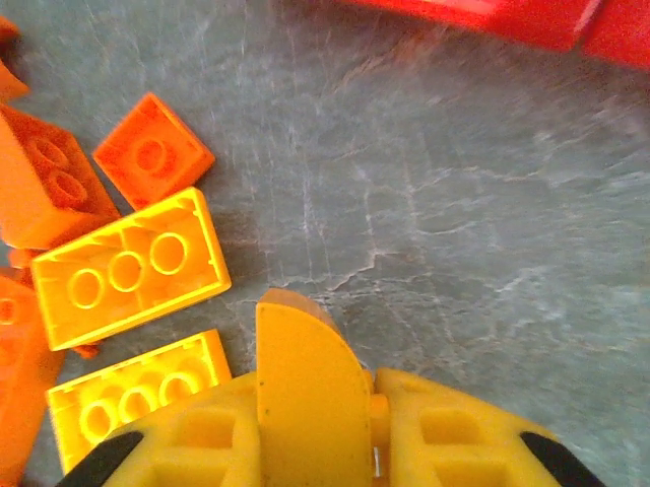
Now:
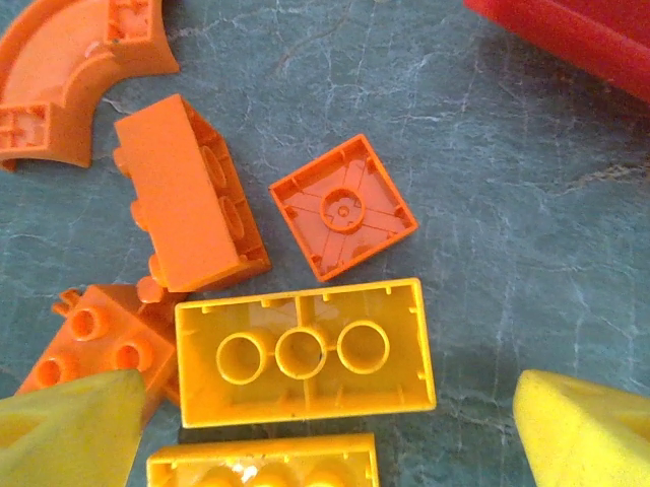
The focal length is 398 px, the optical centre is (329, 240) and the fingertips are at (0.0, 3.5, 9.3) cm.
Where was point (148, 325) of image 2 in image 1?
[23, 284]
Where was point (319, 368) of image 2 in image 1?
[141, 279]
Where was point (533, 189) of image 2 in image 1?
[308, 98]
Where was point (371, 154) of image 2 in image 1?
[159, 107]
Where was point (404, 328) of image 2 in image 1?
[195, 229]
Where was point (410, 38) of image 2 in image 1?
[193, 7]
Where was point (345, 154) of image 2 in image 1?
[144, 113]
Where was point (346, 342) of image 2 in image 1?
[157, 253]
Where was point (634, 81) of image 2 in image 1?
out of view
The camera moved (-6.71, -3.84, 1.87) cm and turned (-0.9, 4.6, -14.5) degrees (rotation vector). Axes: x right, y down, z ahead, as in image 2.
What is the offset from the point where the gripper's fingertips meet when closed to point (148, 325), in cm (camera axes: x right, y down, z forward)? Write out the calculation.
In image 1: (23, 284)
Lens distortion: small
With the camera's turn undone = (23, 284) rotated by (0.9, -4.6, 14.5) degrees = (-32, 193)
Shift in x = -32 - 148 = -180 px
Pixels from centre = -32 - 329 = -361 px
Depth = (focal length * move right - pixels from centre * move ahead) / shift = (398 * (-6.71) - (-361) * 1.87) / (-180) = (-2670.58 - (-675.07)) / (-180) = -1995.51 / (-180) = 11.1 cm
Right of the camera = (x - centre x) * depth / focal length = (148 - 329) * 11.1 / 398 = -5.0 cm
Down from the camera = (y - centre y) * depth / focal length = (325 - 240) * 11.1 / 398 = 2.4 cm
From the fingertips = (right, down, depth) - fingertips = (-5.0, 2.4, 11.1) - (0.0, 3.5, 9.3) = (-5.0, -1.1, 1.8) cm
Between the fingers? no
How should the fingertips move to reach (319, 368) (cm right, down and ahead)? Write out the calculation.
In image 1: (141, 279)
Lens distortion: small
With the camera's turn undone = (141, 279) rotated by (0.9, -4.6, 14.5) degrees = (97, 220)
Shift in x = 97 - 319 = -222 px
Pixels from centre = 97 - 329 = -232 px
Depth = (focal length * move right - pixels from centre * move ahead) / shift = (398 * (-6.71) - (-232) * 1.87) / (-222) = (-2670.58 - (-433.84)) / (-222) = -2236.74 / (-222) = 10.1 cm
Right of the camera = (x - centre x) * depth / focal length = (319 - 329) * 10.1 / 398 = -0.3 cm
Down from the camera = (y - centre y) * depth / focal length = (368 - 240) * 10.1 / 398 = 3.2 cm
From the fingertips = (right, down, depth) - fingertips = (-0.3, 3.2, 10.1) - (0.0, 3.5, 9.3) = (-0.3, -0.3, 0.8) cm
Between the fingers? maybe
